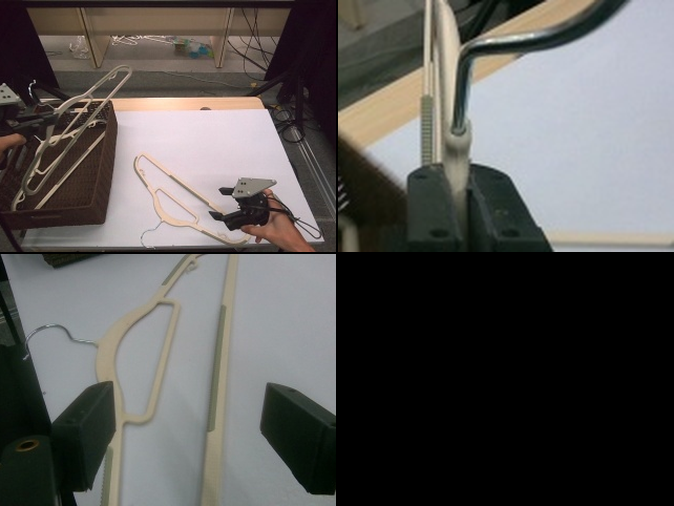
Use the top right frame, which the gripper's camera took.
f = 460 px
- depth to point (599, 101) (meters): 0.571
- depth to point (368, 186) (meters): 0.349
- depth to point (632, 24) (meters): 0.689
